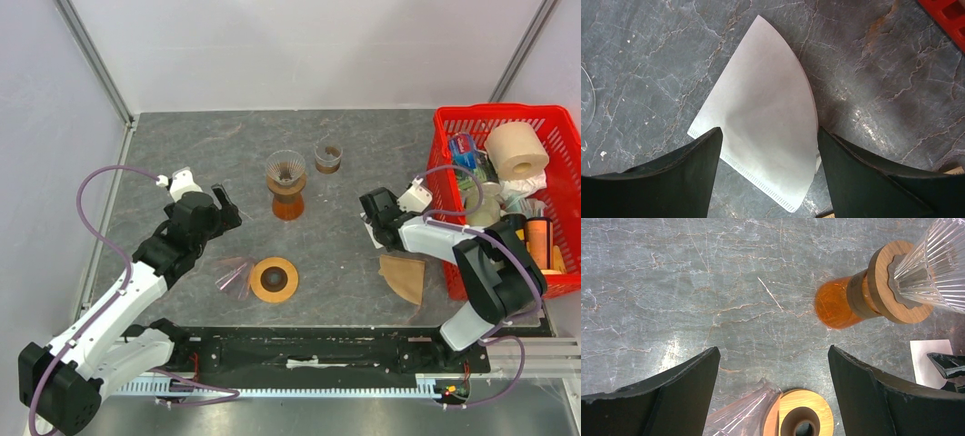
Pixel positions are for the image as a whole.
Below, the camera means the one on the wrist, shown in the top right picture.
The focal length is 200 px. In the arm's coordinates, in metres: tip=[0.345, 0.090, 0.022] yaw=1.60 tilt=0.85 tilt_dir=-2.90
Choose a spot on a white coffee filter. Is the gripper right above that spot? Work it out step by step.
White coffee filter: at (767, 113)
Where the gripper would land: (772, 130)
Error right in the picture ≈ -0.004 m
Error up in the picture ≈ 0.013 m
Picture right, in the arm's axes = (cos(yaw), sin(yaw)) = (cos(1.60), sin(1.60)) = (-0.029, 1.000)
Picture up, in the arm's axes = (-sin(yaw), cos(yaw)) = (-1.000, -0.029)
Move = error right × picture right + error up × picture up = -0.004 × (-0.029, 1.000) + 0.013 × (-1.000, -0.029) = (-0.013, -0.004) m
Goal = tip + move = (0.345, 0.090) + (-0.013, -0.004) = (0.332, 0.086) m
Length of the move = √((-0.013)² + (-0.004)²) = 0.014 m
Lined up (within 0.02 m)? 0.014 < 0.02, so yes
